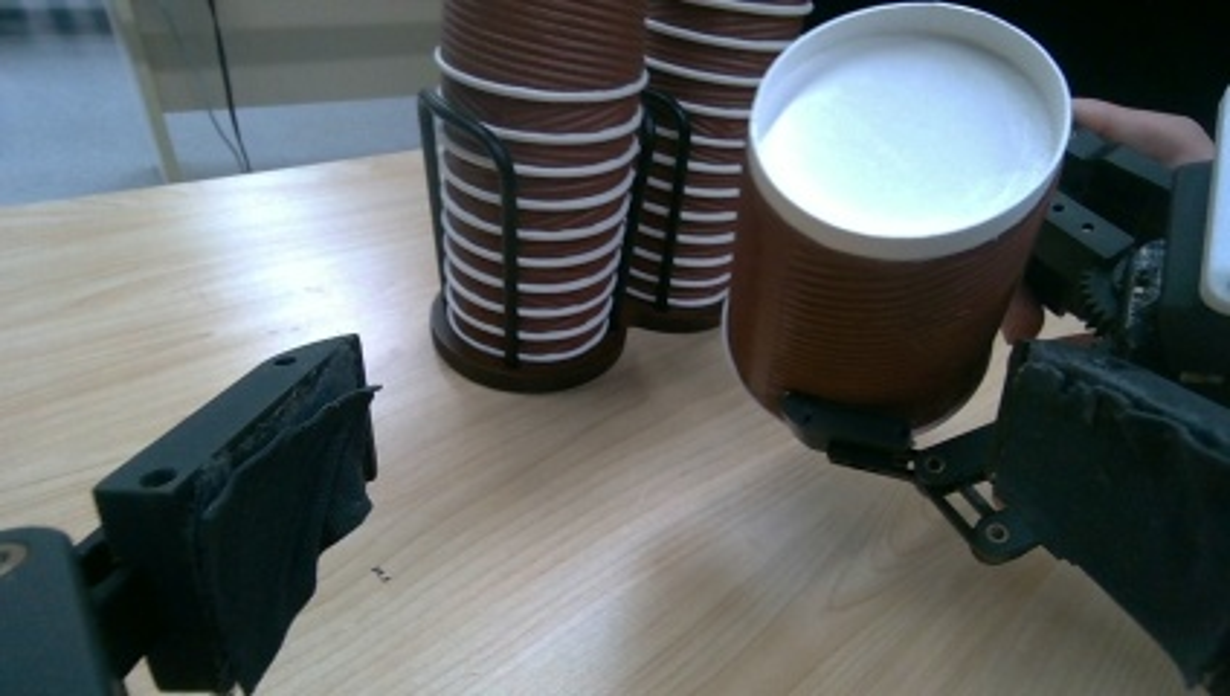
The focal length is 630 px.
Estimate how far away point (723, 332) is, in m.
0.377
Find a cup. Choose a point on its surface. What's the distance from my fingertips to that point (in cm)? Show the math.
Where the fingertips would meet: at (671, 359), depth ≈ 11.2 cm
Cup: at (912, 108), depth ≈ 14.4 cm
Ahead = object depth − fingertip depth = 14.4 − 11.2 = 3.2 cm
Right of the fingertips ≈ 5.9 cm
Down from the fingertips ≈ -5.7 cm
Total distance = √(ahead² + right² + down²) = √(3.2² + 5.9² + (-5.7)²) = 8.8 cm
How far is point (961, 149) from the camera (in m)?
0.138
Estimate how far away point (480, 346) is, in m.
0.314
